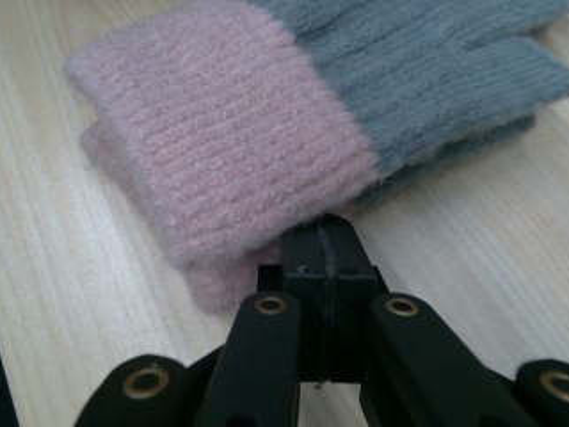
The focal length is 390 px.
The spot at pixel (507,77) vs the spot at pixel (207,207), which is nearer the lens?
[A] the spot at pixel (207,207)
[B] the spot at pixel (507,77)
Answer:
A
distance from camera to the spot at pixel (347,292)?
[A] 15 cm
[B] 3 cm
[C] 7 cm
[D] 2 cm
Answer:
C
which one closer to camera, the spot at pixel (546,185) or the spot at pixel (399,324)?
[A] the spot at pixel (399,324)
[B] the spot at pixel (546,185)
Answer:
A
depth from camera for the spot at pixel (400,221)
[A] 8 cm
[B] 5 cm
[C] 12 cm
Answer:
C
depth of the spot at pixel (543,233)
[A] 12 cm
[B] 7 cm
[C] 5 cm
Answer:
A
